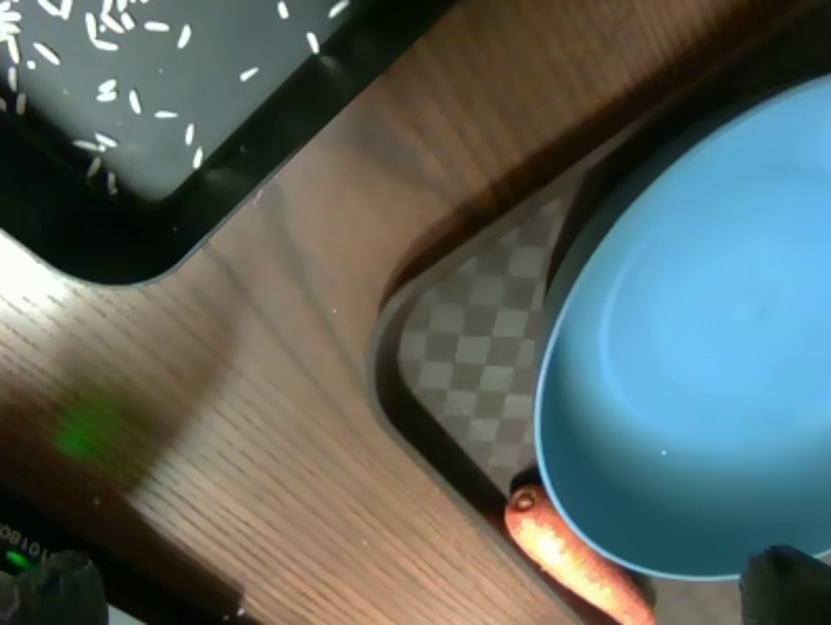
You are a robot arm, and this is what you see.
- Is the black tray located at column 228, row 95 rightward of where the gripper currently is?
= Nope
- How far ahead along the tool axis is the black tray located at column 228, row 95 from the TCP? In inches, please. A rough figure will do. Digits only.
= 5
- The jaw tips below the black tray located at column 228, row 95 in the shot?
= Yep
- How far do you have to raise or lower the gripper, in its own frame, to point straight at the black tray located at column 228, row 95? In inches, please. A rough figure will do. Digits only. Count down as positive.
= -2
